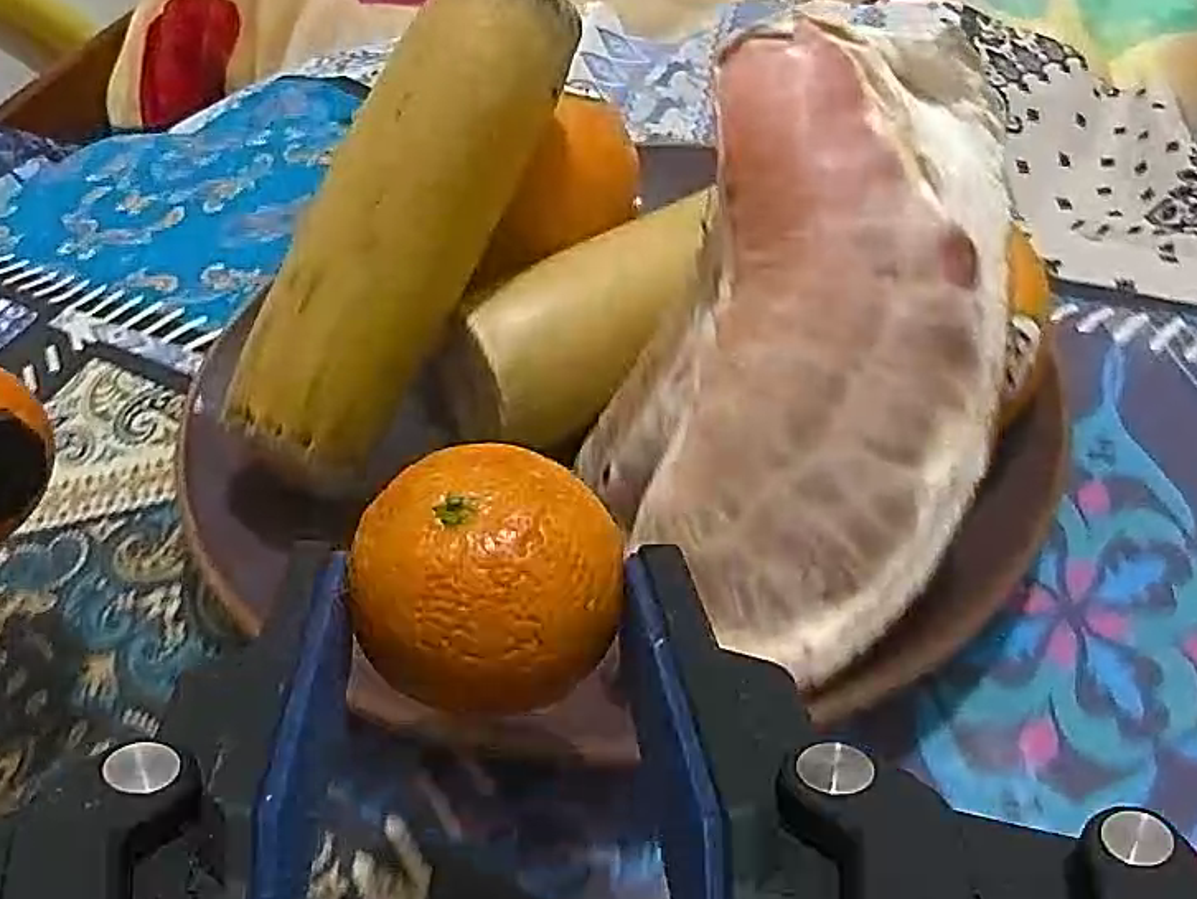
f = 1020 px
Q: If this image were split down the middle into two tiles, which tile would hold the peeled pink pomelo wedge, right or left?
A. left B. right
A: B
Q: If the wrist camera rolled 180 degrees about its lens axis, on which side of the small orange located at (482, 560) would the peeled pink pomelo wedge appear, right or left?
A. right B. left
A: B
